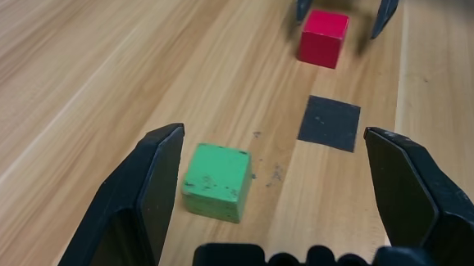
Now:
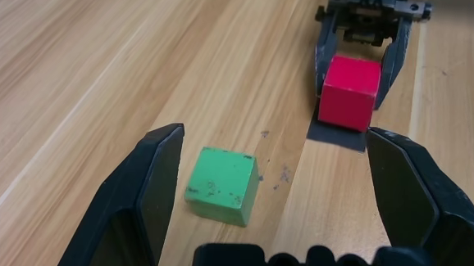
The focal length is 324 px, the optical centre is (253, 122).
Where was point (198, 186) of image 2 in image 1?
[194, 180]
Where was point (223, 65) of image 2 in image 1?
[215, 69]
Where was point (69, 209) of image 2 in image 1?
[58, 206]
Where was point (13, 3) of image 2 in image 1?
[0, 3]
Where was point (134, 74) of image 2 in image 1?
[126, 75]
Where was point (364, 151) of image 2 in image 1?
[355, 150]
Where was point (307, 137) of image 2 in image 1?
[298, 137]
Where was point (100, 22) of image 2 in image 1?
[92, 24]
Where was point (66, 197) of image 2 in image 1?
[56, 195]
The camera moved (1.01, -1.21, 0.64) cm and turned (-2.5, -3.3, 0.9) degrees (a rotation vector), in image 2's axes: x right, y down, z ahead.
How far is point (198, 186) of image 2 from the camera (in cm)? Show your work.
In image 1: (194, 180)
Lens distortion: small
Corrected for the turn = (194, 180) rotated by (2.5, 3.3, -0.9) degrees = (214, 166)
Disparity in y = 166 - 186 = -20 px
Pixels from centre = 166 - 122 = 44 px
Depth = (focal length * move down - pixels from centre * move ahead) / disparity = (324 * (-1.21) - 44 * 0.64) / (-20) = (-392.04 - 28.16) / (-20) = -420.2 / (-20) = 21.0 cm
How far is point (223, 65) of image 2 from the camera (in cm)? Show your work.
In image 1: (215, 69)
Lens distortion: small
Corrected for the turn = (215, 69) rotated by (2.5, 3.3, -0.9) degrees = (233, 55)
Disparity in x = 233 - 223 = 10 px
Pixels from centre = 233 - 253 = -20 px
Depth = (focal length * move right - pixels from centre * move ahead) / disparity = (324 * 1.01 - (-20) * 0.64) / 10 = (327.24 - (-12.8)) / 10 = 340.04 / 10 = 34.0 cm
